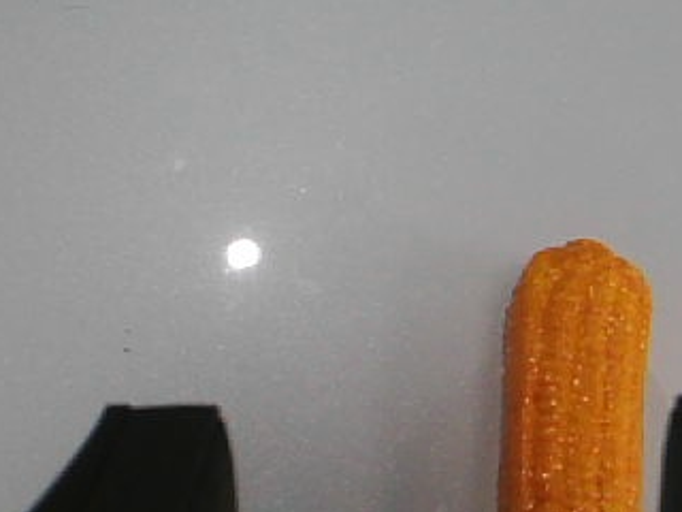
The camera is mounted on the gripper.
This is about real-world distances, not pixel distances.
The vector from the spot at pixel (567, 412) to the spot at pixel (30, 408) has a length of 174 millimetres.
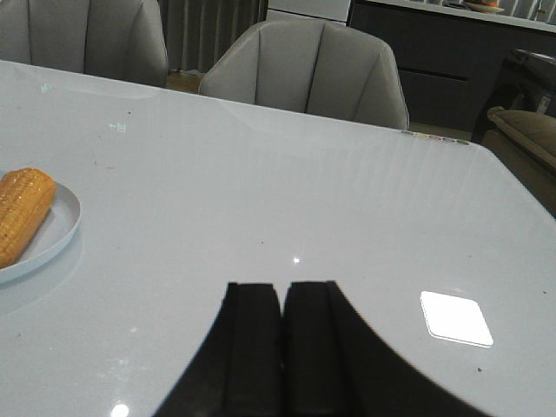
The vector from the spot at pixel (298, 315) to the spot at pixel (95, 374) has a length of 241 millimetres.
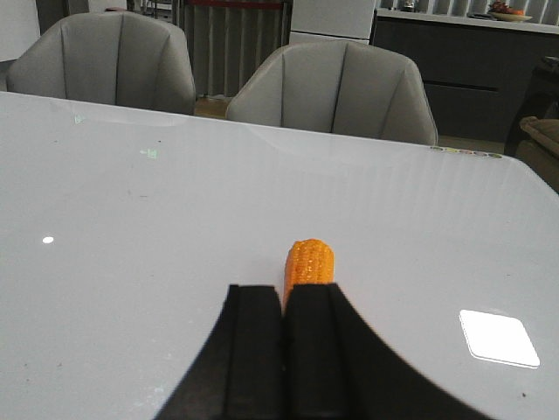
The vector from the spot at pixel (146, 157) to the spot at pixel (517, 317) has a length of 541 millimetres.
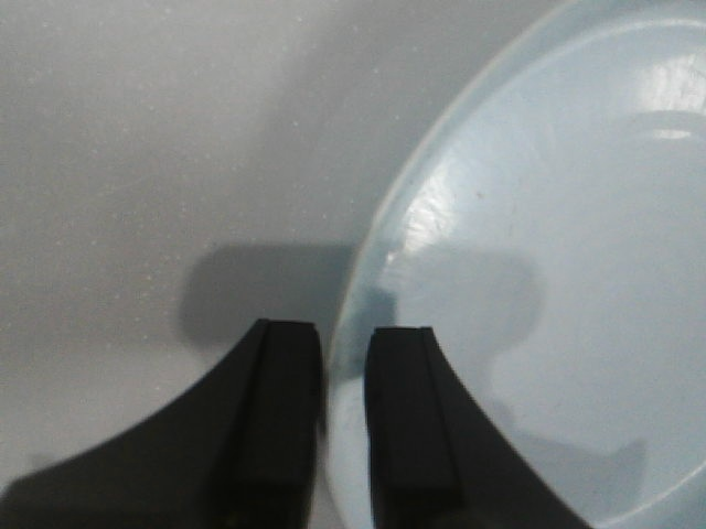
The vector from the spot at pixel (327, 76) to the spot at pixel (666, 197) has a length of 92 millimetres.
